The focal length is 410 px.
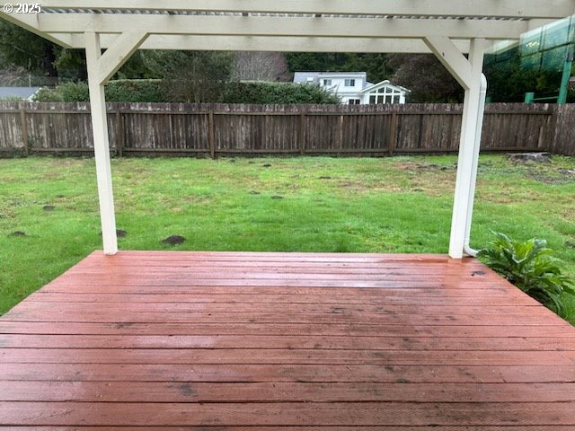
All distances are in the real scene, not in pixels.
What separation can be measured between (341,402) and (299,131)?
28.1ft

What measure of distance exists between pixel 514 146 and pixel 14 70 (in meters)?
20.9

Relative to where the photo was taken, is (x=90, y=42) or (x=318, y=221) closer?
(x=90, y=42)

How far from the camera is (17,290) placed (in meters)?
3.24

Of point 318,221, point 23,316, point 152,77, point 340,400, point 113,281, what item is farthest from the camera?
point 152,77

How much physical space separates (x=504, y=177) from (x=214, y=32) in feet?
21.4

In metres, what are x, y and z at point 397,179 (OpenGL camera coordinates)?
(2.00, 0.66, -7.51)

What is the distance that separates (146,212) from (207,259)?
2.49m

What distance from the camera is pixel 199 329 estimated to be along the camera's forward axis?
2.16 meters

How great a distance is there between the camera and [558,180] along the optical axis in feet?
23.5

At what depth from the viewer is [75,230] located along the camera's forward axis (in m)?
4.66

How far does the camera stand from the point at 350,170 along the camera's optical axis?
27.3 feet

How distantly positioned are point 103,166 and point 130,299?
1.15 metres

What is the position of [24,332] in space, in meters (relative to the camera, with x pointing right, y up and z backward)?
(-1.33, -0.59, -2.09)

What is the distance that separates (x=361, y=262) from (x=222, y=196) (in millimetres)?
3490

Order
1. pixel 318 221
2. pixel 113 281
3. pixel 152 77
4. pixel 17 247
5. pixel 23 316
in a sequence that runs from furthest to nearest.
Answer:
pixel 152 77 → pixel 318 221 → pixel 17 247 → pixel 113 281 → pixel 23 316

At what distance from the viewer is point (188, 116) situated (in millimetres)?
9367

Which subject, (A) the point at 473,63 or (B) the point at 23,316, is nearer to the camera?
(B) the point at 23,316

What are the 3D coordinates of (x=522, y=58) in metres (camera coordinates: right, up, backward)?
(2.19, 1.46, -3.85)

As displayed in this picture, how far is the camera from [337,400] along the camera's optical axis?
160cm

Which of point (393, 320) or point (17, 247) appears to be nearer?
point (393, 320)

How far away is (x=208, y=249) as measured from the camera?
420cm

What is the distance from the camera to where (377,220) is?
5.21 meters
